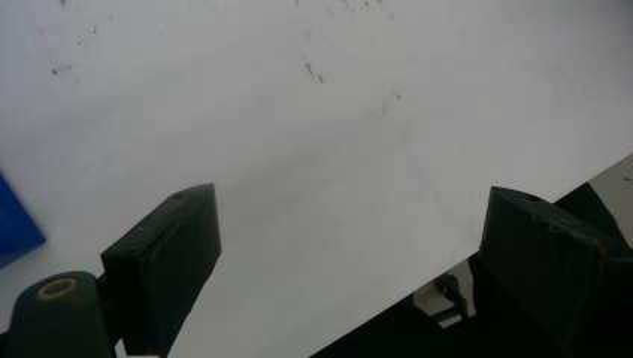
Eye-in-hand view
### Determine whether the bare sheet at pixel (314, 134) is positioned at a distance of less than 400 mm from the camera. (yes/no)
Yes

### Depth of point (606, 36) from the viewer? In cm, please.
24.2 cm

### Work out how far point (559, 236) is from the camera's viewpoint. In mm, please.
67 mm

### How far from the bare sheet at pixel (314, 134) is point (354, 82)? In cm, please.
4.3 cm

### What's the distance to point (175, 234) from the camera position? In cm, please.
7.3 cm

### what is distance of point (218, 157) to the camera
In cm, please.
19.7 cm

